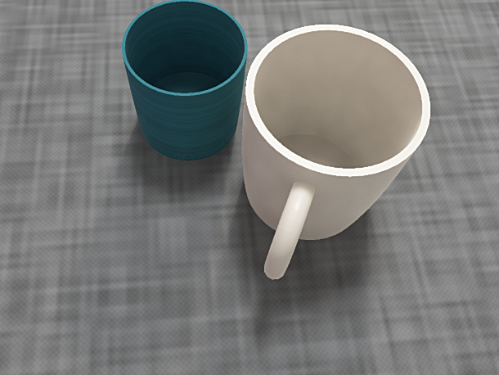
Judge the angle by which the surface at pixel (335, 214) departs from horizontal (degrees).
87
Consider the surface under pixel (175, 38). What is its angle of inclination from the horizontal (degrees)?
89
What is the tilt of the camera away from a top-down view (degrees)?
27
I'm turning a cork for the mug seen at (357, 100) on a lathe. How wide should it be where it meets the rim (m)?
0.07
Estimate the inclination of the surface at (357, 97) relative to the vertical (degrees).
3
